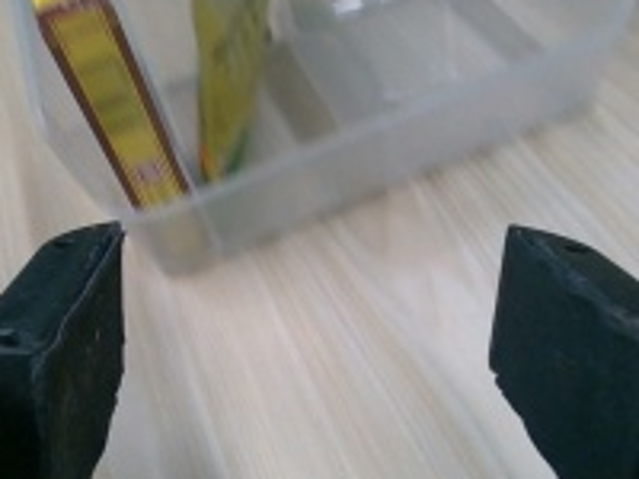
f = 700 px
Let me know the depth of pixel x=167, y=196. 26.5 centimetres
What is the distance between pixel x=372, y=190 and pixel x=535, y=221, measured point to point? 6.6 centimetres
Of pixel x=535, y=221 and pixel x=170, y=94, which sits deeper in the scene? pixel x=170, y=94
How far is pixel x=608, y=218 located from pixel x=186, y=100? 20.8 centimetres
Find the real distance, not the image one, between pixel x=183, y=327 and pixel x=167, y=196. 5.5 centimetres
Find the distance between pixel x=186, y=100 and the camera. 36.0 centimetres
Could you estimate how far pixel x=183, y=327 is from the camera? 28.1 centimetres
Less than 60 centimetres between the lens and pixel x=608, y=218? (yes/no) yes
